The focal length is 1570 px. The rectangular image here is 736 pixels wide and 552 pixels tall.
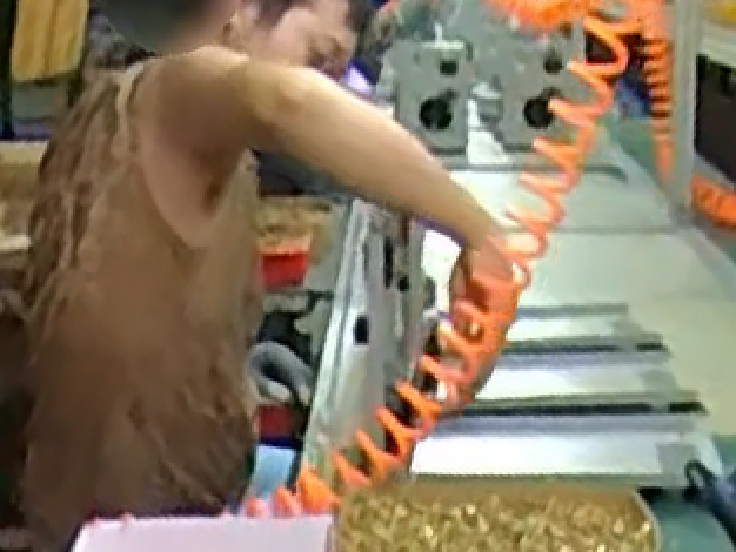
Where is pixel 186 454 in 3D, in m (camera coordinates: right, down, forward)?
(-0.219, 0.219, 1.945)

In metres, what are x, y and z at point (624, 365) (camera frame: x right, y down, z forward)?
(0.359, 0.125, 2.183)

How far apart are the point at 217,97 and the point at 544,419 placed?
0.544m

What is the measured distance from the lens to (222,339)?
198.4 centimetres

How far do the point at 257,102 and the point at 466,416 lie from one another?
44.9 cm

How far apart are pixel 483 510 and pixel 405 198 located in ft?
1.188

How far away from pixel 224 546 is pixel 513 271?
1.648 ft

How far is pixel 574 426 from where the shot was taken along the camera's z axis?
190.3 centimetres

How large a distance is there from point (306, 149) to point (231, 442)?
0.451 meters

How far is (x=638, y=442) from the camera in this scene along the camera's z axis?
185.2 cm

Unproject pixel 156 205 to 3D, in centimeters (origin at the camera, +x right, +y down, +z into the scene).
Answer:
(-25.4, -8.4, 195.6)

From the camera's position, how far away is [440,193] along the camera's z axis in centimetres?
159.9

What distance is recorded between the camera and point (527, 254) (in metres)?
1.649

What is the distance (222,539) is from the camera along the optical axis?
130.6 centimetres

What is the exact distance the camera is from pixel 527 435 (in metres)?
1.870

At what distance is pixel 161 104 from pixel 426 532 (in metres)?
0.700

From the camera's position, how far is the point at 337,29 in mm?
2064

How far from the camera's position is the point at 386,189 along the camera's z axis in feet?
5.329
